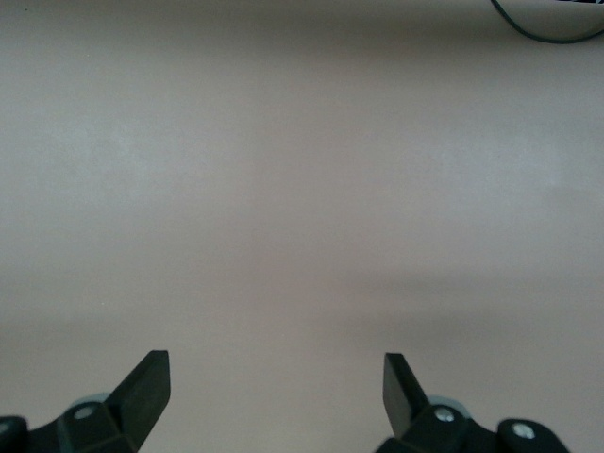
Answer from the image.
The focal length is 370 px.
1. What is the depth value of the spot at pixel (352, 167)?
55.6 cm.
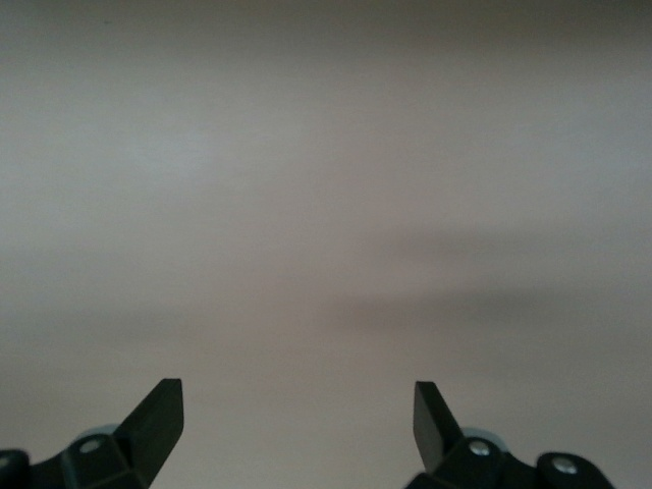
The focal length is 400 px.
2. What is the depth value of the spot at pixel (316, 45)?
42.1 cm.
